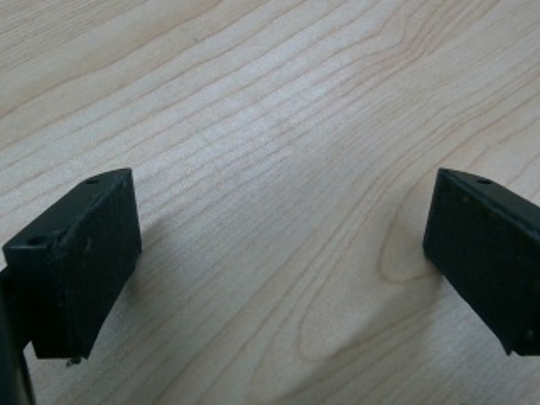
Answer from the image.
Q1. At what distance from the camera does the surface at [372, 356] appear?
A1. 91 mm

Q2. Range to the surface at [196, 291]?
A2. 95 mm

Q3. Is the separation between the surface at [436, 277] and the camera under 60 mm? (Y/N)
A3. N

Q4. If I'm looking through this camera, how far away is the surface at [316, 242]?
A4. 102 mm

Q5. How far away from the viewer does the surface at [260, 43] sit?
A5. 132 mm

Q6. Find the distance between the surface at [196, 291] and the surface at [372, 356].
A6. 47 mm

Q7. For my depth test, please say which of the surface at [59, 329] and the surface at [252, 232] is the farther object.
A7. the surface at [252, 232]

